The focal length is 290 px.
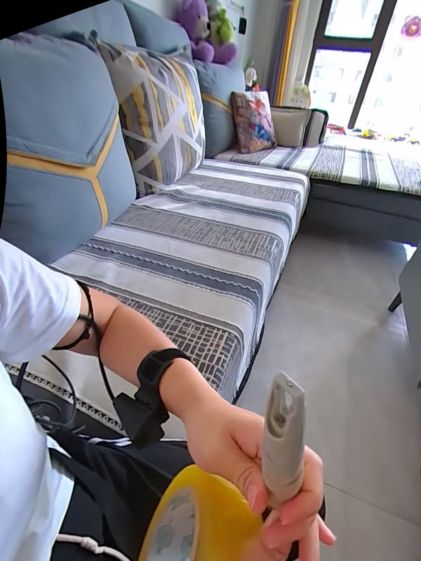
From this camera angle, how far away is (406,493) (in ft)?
2.603

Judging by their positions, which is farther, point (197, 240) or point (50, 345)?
point (197, 240)

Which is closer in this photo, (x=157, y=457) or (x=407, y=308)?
(x=157, y=457)

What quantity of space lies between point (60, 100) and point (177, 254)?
0.505 meters

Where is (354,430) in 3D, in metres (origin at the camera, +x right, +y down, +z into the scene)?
(0.493, 0.516, 0.980)

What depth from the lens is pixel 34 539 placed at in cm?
24.4

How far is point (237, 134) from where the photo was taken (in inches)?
69.74

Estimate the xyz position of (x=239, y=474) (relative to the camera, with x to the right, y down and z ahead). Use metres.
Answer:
(0.020, 0.137, 0.201)

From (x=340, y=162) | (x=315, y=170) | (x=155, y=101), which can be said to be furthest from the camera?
(x=340, y=162)

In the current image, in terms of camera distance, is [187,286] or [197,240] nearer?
[187,286]

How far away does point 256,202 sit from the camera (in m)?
1.254

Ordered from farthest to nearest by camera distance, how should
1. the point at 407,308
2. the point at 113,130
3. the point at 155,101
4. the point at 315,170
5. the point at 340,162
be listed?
the point at 340,162 > the point at 315,170 > the point at 407,308 > the point at 155,101 > the point at 113,130

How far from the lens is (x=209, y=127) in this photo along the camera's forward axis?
169.9 cm

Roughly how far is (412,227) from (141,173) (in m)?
1.469

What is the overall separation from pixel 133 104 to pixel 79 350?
1.005 metres

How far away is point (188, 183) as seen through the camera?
137.6cm

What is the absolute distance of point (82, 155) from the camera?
2.606 feet

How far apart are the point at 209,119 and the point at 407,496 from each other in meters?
1.829

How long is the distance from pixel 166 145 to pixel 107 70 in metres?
0.325

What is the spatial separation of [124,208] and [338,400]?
1.081 m

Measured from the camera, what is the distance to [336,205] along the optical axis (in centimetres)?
169.4

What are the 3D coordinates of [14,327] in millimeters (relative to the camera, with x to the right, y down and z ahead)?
(-175, 42, 254)

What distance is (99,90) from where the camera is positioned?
2.879ft
